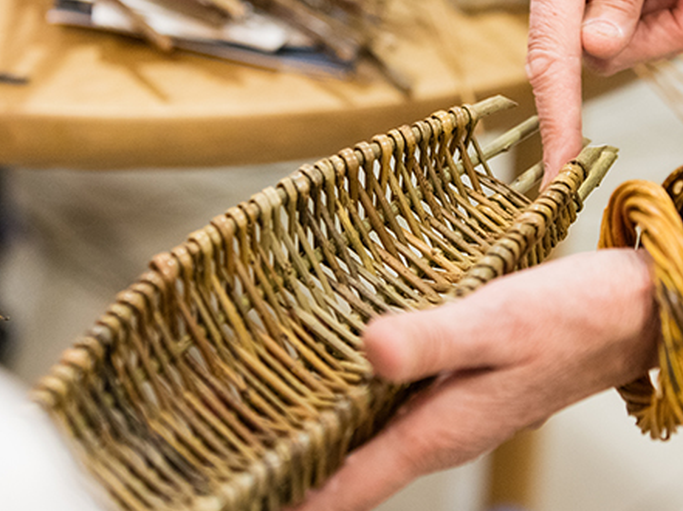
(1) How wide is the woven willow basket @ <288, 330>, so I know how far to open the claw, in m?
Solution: I'd say 0.091 metres.
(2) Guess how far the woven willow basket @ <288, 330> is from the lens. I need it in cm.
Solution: Looks like 48.0 centimetres.
